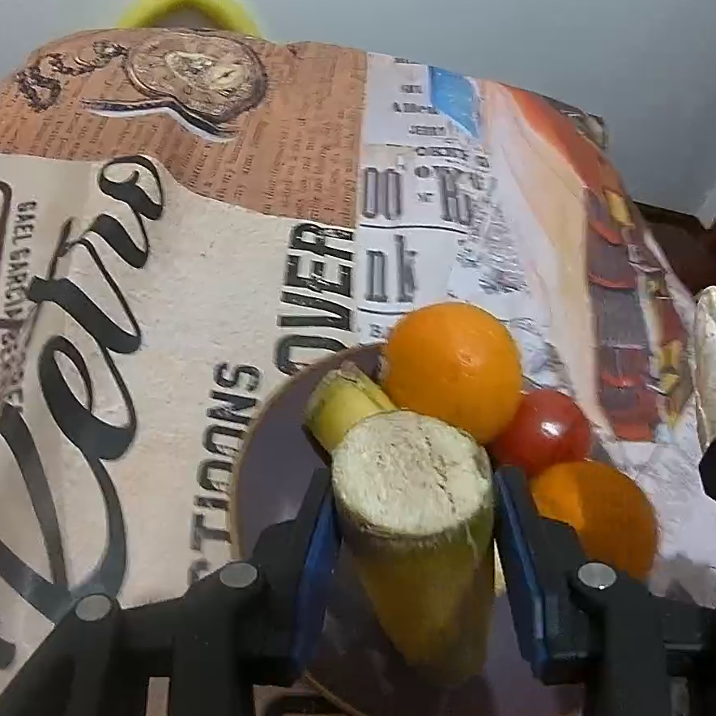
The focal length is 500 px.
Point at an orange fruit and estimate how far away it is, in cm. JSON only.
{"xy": [449, 368], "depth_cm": 19.9}
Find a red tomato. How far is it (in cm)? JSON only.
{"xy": [548, 430], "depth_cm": 21.8}
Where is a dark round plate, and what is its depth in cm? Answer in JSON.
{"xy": [360, 671], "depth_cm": 14.6}
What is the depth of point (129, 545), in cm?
15.8
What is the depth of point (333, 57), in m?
0.433
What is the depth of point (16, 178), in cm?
22.2
